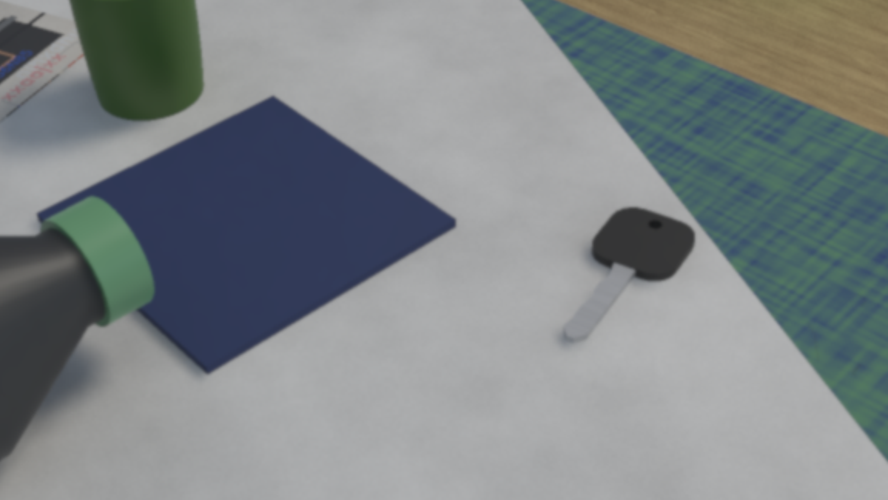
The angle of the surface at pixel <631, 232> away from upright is 90°.
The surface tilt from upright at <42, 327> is 19°.
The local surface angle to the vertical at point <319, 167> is 90°.
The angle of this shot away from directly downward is 50°.
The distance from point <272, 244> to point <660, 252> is 4.3 inches.
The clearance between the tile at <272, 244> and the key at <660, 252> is 1.5 inches.
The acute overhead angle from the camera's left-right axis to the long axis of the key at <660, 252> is 59°.
